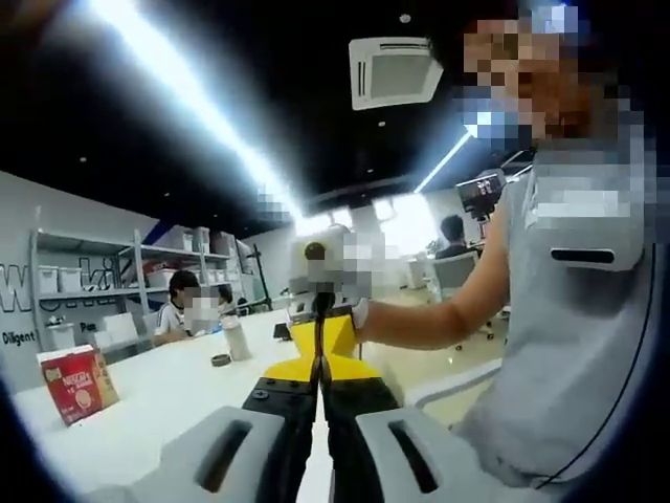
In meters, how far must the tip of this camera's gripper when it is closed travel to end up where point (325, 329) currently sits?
0.042

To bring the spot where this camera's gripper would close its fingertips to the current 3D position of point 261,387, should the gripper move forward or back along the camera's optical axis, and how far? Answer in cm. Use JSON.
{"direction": "back", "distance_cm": 5.3}

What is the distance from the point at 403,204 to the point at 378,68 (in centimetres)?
392.4

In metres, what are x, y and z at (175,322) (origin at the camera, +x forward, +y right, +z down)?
(1.329, -1.157, 0.511)

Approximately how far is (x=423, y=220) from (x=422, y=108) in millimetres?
3083

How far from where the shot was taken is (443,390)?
380 millimetres

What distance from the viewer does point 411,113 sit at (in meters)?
2.307

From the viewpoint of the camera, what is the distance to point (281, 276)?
5.074 metres

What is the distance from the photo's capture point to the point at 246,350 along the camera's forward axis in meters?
0.738

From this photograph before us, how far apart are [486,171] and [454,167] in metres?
1.386

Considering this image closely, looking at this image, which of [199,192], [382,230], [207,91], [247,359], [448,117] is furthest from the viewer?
[382,230]

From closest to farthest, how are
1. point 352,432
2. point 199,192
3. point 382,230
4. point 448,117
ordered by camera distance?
point 352,432 < point 448,117 < point 199,192 < point 382,230

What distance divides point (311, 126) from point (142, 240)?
307.1 centimetres

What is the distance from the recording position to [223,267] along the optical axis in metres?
4.435

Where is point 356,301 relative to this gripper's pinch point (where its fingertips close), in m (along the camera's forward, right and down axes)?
(0.084, 0.030, -0.006)

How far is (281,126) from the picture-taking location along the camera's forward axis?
7.108 ft

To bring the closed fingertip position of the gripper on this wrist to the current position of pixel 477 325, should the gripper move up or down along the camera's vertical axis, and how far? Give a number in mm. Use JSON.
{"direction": "down", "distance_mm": 75}

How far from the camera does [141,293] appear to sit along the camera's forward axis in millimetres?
1862

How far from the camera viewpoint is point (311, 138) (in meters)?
2.572

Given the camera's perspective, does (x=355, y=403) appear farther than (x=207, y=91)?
No

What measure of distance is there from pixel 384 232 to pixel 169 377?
4.948 metres

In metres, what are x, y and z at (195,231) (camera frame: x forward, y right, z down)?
(3.557, -2.457, -0.437)

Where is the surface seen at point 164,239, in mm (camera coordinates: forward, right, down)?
(3140, -2891, -270)

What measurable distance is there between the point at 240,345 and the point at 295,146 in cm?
262.3

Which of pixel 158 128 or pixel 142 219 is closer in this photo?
pixel 158 128

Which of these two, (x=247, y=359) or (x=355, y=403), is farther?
(x=247, y=359)

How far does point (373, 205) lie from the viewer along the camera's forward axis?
5.119 m
